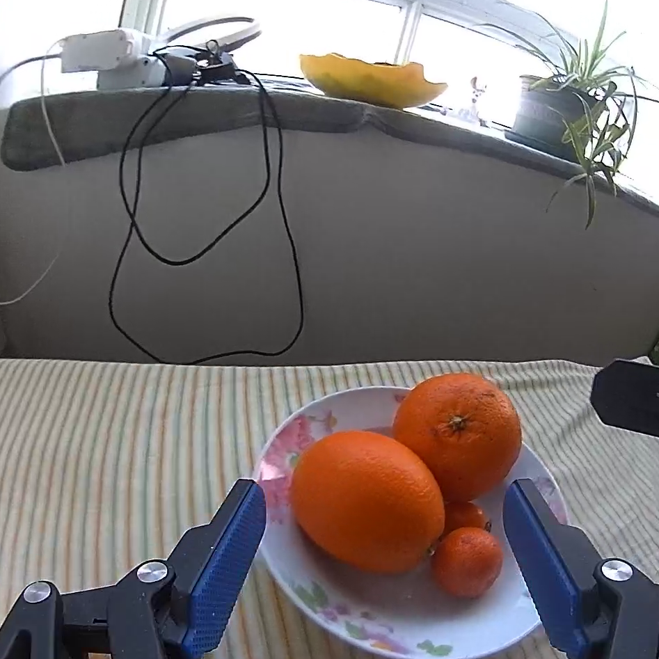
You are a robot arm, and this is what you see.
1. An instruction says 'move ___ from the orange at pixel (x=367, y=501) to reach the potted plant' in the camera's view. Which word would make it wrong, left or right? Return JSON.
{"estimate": "left"}
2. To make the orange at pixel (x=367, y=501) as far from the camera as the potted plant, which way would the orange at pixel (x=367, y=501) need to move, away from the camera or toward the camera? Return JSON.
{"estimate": "away from the camera"}
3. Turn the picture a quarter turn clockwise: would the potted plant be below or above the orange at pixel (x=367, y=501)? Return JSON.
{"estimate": "below"}
